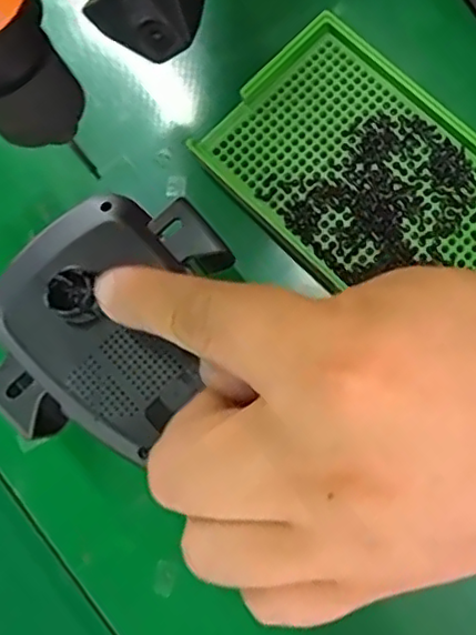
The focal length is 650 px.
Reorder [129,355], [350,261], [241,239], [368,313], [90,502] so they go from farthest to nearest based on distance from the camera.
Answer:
[241,239] > [90,502] > [350,261] > [129,355] > [368,313]

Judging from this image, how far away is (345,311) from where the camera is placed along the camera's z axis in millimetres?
157

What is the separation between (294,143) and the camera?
0.941 feet

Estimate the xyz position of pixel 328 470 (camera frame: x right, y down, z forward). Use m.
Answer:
(0.022, 0.035, 0.154)

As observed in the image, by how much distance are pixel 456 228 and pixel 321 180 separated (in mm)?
64

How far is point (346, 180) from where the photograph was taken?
0.916 feet

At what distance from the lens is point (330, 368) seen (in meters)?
0.15

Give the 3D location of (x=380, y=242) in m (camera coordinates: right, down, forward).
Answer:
(0.062, -0.033, 0.273)

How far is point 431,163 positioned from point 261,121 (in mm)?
80

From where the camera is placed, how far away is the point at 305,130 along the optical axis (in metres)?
0.29

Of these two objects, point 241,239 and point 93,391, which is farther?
point 241,239

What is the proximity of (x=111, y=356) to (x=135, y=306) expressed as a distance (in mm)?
50

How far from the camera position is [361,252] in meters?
0.27

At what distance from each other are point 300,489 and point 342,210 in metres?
0.15

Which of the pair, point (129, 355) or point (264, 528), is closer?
point (264, 528)

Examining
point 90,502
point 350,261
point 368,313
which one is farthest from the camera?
point 90,502

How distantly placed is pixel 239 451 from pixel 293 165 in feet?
0.52

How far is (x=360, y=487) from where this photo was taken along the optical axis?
15.3 centimetres

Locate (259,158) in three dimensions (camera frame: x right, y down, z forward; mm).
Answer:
(10, -73, 289)

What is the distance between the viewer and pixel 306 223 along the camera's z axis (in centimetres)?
28.0

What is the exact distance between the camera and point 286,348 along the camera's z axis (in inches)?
6.18

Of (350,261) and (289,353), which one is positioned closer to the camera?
(289,353)

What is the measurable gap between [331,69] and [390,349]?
18.6 cm
